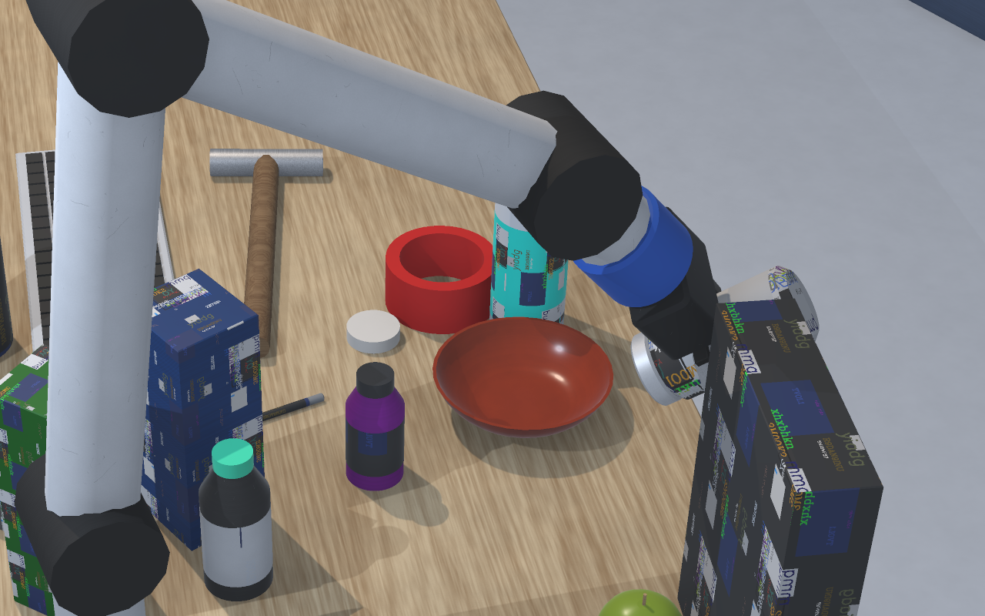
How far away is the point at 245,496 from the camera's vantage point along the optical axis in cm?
145.9

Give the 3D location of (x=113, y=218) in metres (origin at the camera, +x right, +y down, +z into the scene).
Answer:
(-0.218, -0.052, 1.156)

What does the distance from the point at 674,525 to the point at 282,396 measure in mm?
356

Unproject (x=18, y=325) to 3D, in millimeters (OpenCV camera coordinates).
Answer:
(-419, 15, 1771)

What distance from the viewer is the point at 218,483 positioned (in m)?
1.457

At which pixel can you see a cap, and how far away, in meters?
(373, 331), 1.763 meters

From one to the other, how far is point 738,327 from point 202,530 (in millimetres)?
433

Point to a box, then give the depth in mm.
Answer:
(776, 477), 1249 mm

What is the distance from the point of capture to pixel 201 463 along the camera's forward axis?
4.951 ft

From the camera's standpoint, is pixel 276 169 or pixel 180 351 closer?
pixel 180 351

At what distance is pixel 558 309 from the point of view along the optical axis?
1.767 metres

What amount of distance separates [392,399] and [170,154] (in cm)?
54.0

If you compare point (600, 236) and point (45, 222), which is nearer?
point (600, 236)

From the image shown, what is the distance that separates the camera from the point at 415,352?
1763mm

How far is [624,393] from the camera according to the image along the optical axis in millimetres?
1728

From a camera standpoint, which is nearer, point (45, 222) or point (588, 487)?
point (588, 487)

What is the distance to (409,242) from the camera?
5.959 feet

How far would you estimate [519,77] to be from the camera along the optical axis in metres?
2.153

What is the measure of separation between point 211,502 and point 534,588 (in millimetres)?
258
